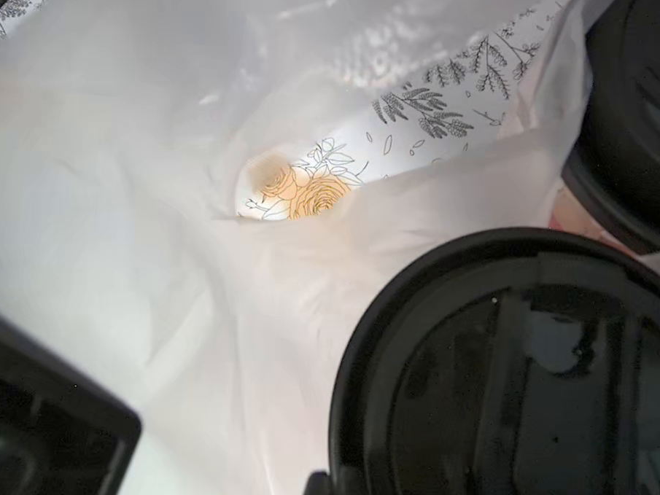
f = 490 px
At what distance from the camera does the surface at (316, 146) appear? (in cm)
32.2 cm.
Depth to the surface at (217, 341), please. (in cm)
31.2 cm, roughly.
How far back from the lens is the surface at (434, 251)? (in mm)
Roughly 122 mm from the viewpoint.
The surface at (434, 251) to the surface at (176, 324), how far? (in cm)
They're about 23.9 cm apart.
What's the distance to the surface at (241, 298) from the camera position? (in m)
Its depth is about 0.313 m.
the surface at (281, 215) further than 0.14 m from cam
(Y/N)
Y
